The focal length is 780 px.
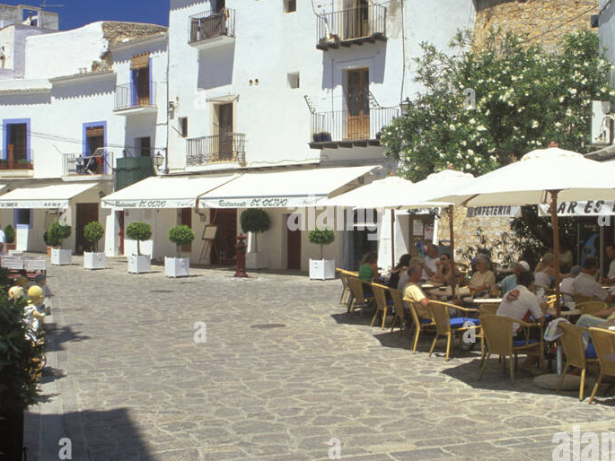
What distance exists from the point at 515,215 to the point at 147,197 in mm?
15891

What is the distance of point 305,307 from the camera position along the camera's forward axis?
52.4 feet

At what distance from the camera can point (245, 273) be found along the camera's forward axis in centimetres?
2452

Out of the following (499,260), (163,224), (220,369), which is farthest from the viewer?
(163,224)

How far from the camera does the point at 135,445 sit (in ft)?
19.8

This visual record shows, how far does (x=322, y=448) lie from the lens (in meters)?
5.84

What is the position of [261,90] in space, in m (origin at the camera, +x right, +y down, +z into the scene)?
(-1.63, -5.06, 28.40)

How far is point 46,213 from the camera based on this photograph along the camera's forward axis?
37152 millimetres

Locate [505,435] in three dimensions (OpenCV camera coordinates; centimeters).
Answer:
(158, 164, 613)

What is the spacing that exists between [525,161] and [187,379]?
439cm

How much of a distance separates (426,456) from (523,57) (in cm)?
1370

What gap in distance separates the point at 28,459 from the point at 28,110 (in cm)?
3419

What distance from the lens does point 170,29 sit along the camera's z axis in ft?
104

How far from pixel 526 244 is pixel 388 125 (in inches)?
315

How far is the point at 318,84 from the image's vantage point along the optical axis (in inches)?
1057

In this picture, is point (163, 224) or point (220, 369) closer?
point (220, 369)

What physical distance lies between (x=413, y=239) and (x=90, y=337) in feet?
46.5

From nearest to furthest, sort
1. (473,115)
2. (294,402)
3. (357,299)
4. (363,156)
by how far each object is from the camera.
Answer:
(294,402)
(357,299)
(473,115)
(363,156)

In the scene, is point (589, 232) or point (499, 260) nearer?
point (589, 232)

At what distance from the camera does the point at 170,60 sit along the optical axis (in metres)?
31.7

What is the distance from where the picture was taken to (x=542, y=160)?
321 inches

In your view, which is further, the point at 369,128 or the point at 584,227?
the point at 369,128

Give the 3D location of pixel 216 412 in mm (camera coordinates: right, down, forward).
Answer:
(-822, 1655, 7070)
